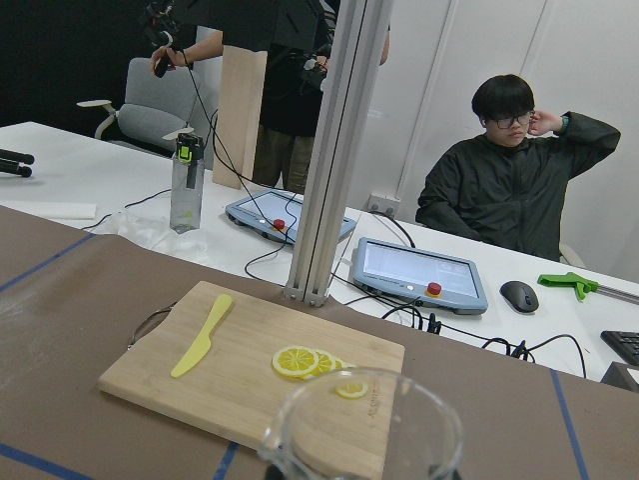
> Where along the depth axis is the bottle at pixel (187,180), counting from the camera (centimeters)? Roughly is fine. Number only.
102
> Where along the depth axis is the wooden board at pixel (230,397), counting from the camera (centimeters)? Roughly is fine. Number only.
53
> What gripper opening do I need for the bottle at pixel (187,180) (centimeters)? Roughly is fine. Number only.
7
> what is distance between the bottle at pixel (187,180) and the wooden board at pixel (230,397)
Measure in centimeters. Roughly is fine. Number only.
61
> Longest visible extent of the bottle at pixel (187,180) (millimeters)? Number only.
224
